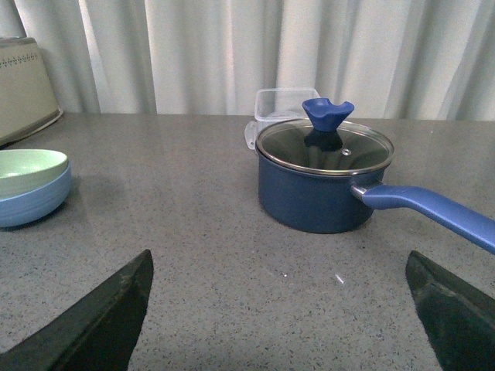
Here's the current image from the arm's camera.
Please report the left/right offset of the blue bowl at (21,209) from the gripper. Tell me briefly.
Answer:
For the blue bowl at (21,209): 27.2 cm left.
In gripper-forward terms, how far away is the blue bowl at (21,209) from the tips? Tell me briefly.
Answer:
21.9 cm more.
